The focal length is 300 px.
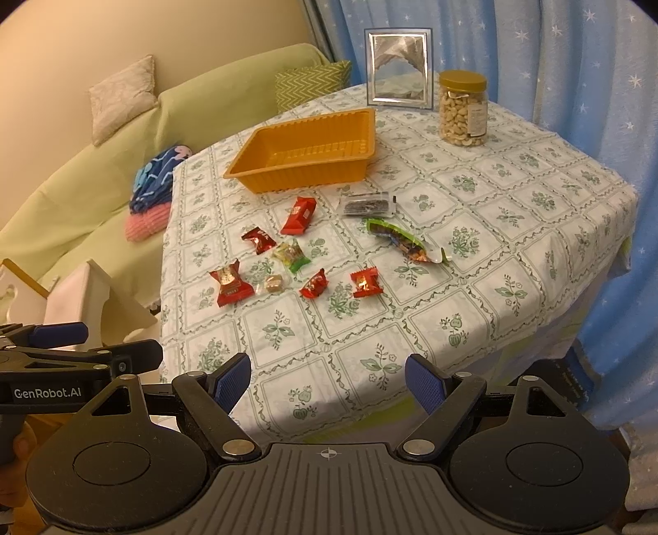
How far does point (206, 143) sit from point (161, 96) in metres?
0.389

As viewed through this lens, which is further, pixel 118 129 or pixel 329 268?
pixel 118 129

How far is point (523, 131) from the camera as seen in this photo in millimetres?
532

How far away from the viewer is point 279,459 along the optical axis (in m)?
0.053

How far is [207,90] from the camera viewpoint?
1.264 m

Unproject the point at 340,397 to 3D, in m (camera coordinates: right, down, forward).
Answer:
(0.012, 0.112, 0.293)

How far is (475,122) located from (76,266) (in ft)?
6.268

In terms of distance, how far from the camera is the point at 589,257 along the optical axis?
343mm

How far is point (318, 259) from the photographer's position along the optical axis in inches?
16.41

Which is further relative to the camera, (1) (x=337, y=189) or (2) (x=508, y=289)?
(1) (x=337, y=189)

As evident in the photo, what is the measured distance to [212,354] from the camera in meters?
0.354

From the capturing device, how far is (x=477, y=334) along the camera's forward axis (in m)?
0.303

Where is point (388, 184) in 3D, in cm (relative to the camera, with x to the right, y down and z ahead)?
(10.0, -16.6, 48.6)

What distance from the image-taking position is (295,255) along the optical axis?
0.405m

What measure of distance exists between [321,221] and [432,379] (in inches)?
15.31

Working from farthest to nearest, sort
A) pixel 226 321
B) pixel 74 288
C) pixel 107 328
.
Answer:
pixel 107 328, pixel 74 288, pixel 226 321

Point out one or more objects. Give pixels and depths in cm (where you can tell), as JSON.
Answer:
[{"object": "long green packet", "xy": [406, 240], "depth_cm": 36.9}, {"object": "red packet", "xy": [300, 214], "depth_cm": 44.8}, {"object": "dark clear packet", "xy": [368, 204]}, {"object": "empty orange tray", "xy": [246, 173], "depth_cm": 49.4}, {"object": "green candy", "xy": [293, 255], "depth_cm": 40.6}]

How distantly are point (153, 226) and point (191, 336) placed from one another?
1.050 m
